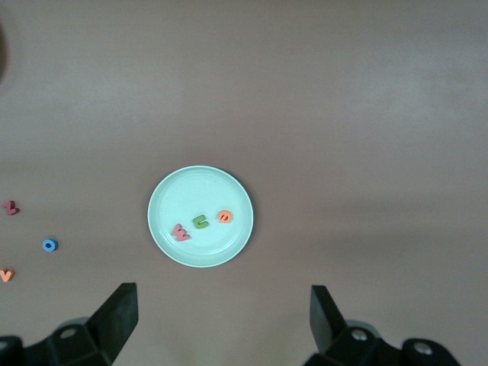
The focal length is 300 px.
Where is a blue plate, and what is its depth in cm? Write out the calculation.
Position in the image: (200, 207)
Endpoints: (148, 216), (252, 216)
Size in pixels = 252 - 148 = 104 px
Actual size ~ 19.8 cm
Depth = focal length * actual size / size in pixels = 300 * 19.8 / 104 = 57.1 cm
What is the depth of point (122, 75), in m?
0.536
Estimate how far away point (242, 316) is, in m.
0.617
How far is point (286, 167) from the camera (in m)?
0.564
